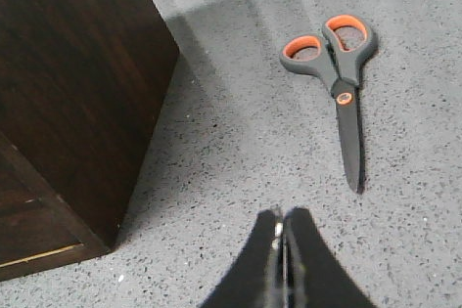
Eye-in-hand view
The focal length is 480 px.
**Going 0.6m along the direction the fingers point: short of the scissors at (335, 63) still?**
no

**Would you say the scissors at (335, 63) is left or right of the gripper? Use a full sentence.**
With respect to the fingers, the scissors at (335, 63) is located on the right.

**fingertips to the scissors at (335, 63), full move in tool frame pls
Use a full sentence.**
In the gripper's frame, the offset from the fingertips to the scissors at (335, 63) is 0.046m right, 0.025m down and 0.273m forward.

